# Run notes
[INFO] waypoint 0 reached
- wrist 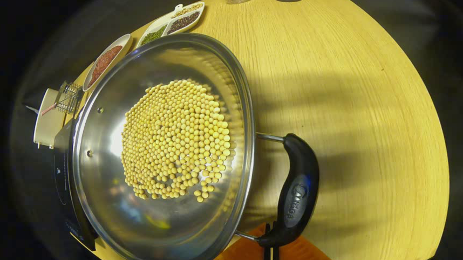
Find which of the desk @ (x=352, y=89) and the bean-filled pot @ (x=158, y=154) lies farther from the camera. The bean-filled pot.
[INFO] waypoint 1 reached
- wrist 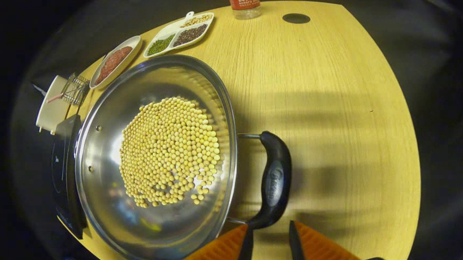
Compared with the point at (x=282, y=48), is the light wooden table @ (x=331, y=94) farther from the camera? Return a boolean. False
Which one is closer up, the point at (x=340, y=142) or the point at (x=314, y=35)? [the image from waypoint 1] The point at (x=340, y=142).
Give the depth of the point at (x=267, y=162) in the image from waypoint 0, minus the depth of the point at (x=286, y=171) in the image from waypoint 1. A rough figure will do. 2 in.
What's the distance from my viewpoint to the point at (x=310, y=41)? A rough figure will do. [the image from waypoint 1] 9 in.
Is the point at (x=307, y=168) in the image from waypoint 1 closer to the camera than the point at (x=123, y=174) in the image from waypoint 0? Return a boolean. True
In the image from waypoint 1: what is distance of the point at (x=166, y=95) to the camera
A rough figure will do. 10 in.
